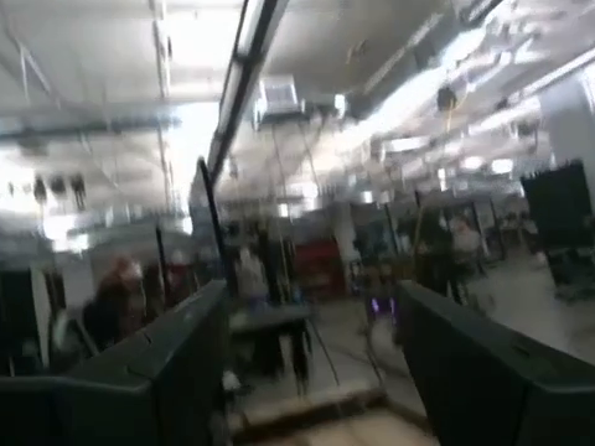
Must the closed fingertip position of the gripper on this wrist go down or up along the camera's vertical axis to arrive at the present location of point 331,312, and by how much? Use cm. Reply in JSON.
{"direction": "down", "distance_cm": 101.0}

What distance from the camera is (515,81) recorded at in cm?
458.3

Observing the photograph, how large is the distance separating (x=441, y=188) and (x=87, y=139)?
4057mm

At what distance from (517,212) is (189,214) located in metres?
3.89

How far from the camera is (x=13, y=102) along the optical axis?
3436mm

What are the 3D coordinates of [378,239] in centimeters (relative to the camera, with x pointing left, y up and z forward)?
(-95.2, -19.9, 482.7)

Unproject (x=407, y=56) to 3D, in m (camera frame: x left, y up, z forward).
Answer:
(-1.082, 1.656, 4.056)

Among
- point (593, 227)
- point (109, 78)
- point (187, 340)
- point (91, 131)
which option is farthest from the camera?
point (593, 227)

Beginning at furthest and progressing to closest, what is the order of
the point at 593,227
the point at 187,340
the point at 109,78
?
the point at 593,227 → the point at 109,78 → the point at 187,340

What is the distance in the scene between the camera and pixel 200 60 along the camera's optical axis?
346.5cm

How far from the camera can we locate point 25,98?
11.241 feet

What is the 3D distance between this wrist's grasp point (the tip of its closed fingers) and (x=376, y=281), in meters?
4.77

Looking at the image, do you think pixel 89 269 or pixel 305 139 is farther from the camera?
pixel 305 139

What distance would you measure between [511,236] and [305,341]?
13.364ft

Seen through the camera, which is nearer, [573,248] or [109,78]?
[109,78]

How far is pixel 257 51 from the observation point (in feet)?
8.12

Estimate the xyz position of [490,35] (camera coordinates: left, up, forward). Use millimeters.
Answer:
(-1849, 1809, 3965)

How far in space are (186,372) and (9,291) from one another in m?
4.97

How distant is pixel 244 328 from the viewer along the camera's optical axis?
1.38 metres

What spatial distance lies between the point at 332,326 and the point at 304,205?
144.2cm

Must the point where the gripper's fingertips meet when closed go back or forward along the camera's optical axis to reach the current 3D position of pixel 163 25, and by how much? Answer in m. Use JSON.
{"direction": "forward", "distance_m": 2.945}

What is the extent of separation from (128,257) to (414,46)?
11.998 feet

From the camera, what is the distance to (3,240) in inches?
160.17

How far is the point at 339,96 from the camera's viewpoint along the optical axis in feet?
14.62

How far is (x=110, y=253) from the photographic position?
428.1 cm

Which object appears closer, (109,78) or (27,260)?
(109,78)

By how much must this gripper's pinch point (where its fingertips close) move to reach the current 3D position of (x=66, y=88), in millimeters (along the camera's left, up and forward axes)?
(2071, 1221, 3347)
